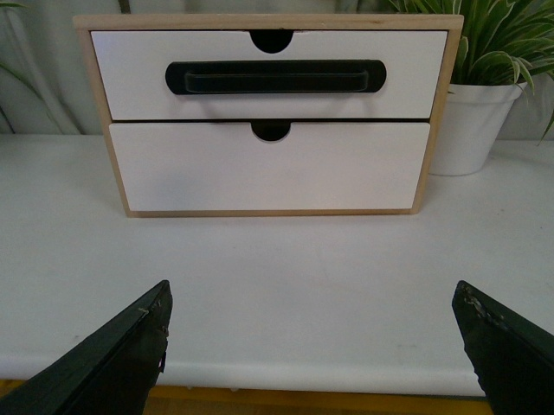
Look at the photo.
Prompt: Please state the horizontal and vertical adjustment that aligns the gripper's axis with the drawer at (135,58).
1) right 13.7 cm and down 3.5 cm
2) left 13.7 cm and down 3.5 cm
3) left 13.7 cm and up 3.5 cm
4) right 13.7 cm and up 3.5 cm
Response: 3)

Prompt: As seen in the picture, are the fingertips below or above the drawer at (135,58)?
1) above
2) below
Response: 2)

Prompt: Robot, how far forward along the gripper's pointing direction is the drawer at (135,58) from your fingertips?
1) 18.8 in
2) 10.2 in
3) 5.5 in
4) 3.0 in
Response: 2)

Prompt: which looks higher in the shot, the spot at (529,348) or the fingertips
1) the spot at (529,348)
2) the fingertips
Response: 2)

